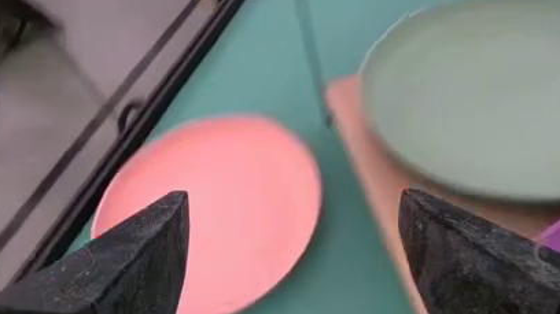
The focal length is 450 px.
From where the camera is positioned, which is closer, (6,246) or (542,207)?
(542,207)

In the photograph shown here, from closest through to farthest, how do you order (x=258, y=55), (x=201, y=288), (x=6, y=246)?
(x=201, y=288) < (x=258, y=55) < (x=6, y=246)

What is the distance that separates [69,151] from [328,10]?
5.046 ft

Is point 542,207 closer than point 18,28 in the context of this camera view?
Yes

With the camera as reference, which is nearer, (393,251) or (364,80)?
(393,251)

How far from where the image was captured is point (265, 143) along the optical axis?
1.309 ft

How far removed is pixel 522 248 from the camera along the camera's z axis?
0.252ft

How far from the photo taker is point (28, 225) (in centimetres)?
155.9

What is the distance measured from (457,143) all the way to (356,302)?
0.13m

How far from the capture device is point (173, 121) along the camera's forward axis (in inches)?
18.49

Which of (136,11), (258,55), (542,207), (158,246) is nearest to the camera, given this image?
(158,246)

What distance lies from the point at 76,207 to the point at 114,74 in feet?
5.86

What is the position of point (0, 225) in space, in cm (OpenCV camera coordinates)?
(-102.4, 25.2, 158.3)

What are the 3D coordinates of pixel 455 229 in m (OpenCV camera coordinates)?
(0.033, 0.014, 0.085)

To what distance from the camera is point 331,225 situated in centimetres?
34.8

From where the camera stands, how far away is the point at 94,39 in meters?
2.29

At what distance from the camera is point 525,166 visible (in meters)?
0.28

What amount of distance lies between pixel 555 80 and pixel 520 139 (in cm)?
6.3

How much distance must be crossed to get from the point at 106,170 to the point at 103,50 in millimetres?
1991

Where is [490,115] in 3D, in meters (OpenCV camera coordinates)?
(0.150, -0.030, 0.324)

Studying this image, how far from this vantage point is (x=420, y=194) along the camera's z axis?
0.10 metres

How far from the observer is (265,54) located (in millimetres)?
508

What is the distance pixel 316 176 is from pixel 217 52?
24.9 cm
